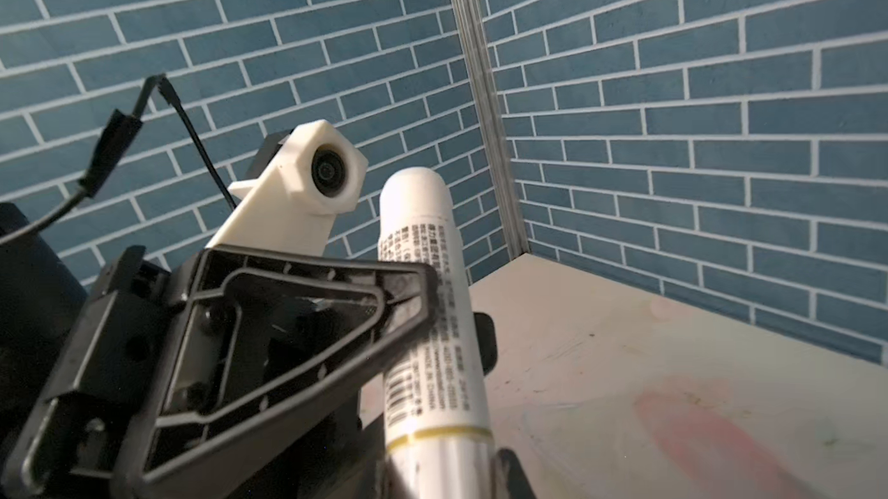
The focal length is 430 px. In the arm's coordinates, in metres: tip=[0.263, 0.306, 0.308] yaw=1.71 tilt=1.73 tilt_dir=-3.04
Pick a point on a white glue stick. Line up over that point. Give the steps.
White glue stick: at (437, 420)
Spot straight below the gripper: (432, 474)
Error right in the image: about 0.004 m
Error up in the image: about 0.001 m
Image right, in the arm's axes = (cos(yaw), sin(yaw)) = (cos(1.71), sin(1.71)) = (-0.139, 0.990)
Image up, in the arm's axes = (-sin(yaw), cos(yaw)) = (-0.990, -0.139)
Move = error right * image right + error up * image up = 0.004 * (-0.139, 0.990) + 0.001 * (-0.990, -0.139) = (-0.002, 0.004) m
New position = tip + move = (0.263, 0.306) + (-0.002, 0.004) = (0.261, 0.310) m
Distance to move = sqrt((-0.002)^2 + 0.004^2) = 0.004 m
Lined up already (within 0.02 m)? 0.004 < 0.02, so yes
